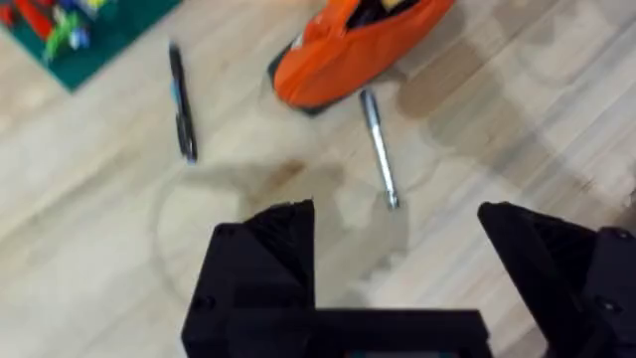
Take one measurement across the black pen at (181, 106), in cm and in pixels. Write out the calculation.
True span ≈ 13.4 cm
Opposite edges: (171, 43), (191, 163)
Span in the image = √((191 − 171)² + (163 − 43)²) = 122 px
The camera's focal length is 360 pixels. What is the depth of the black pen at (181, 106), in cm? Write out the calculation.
Depth = focal length × true span ÷ span in the image = 360 × 13.4 ÷ 122 = 39.5 cm
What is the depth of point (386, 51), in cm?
35.5
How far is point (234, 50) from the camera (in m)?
0.406
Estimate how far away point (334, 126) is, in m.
0.415
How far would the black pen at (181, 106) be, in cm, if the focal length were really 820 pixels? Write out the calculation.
Depth = focal length × true span ÷ span in the image = 820 × 13.4 ÷ 122 = 90.1 cm
